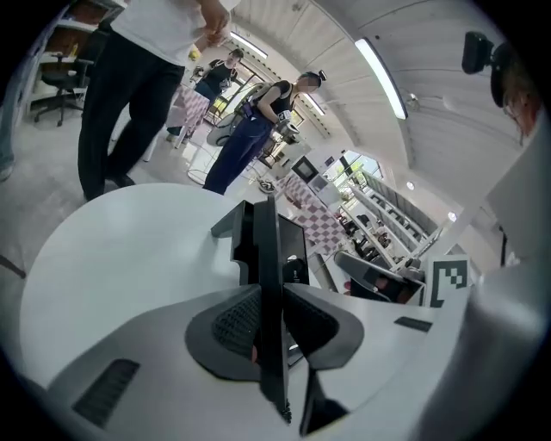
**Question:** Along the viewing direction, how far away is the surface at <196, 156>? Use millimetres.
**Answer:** 1728 millimetres.

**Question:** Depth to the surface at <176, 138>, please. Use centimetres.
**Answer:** 149 centimetres.

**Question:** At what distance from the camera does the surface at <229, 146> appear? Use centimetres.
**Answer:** 97 centimetres.

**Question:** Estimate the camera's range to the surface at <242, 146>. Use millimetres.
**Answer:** 977 millimetres.

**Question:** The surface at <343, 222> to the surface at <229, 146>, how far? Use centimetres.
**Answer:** 392 centimetres.

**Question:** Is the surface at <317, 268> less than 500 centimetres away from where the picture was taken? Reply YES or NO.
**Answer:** YES.

